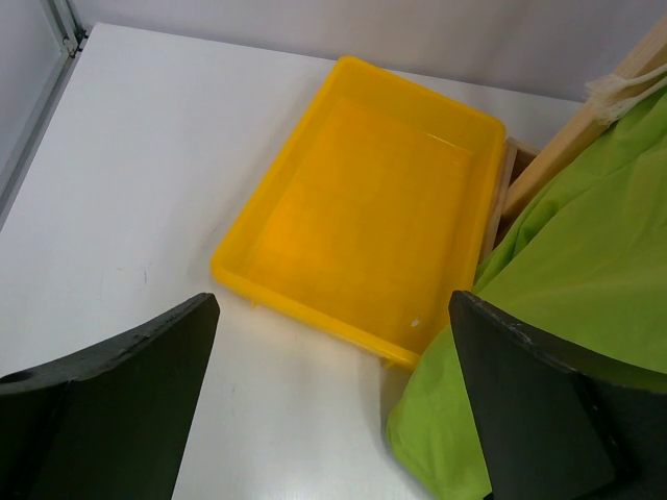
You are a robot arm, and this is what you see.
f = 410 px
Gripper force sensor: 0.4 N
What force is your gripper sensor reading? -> 0.4 N
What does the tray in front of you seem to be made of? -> Yellow-orange plastic
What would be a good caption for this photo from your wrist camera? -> Dark gripper fingers reach over a white surface holding an empty tray and some draped cloth.
Which one is more distant from the lens: the spot at (547, 31) or the spot at (305, 115)? Answer in a sentence. -> Of the spot at (547, 31) and the spot at (305, 115), the camera is farther from the spot at (547, 31).
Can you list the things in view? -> I can see a yellow-orange tray, green fabric, a wooden bar with a whitish tie around it, a white surface and two dark gripper fingers.
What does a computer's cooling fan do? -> It moves air past the hot parts so that they don't overheat.
depth from camera for the spot at (138, 199)
I need it in cm. Answer in a sentence. -> Looking through the camera, the spot at (138, 199) is about 45.6 cm away.
Quick one: depth of the point located at (584, 282) (cm)? Answer in a sentence. -> The range from the camera to the point located at (584, 282) is 26.3 cm.
So is the spot at (310, 67) further from the camera than 30 cm, would you say? Reply YES or NO. -> YES.
